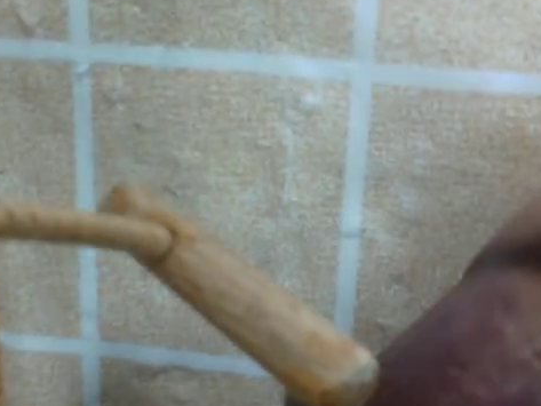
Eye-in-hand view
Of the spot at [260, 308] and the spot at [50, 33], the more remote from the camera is the spot at [50, 33].
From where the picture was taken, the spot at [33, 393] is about 16.8 centimetres away.
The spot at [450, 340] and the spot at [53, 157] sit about 6.8 centimetres from each other.
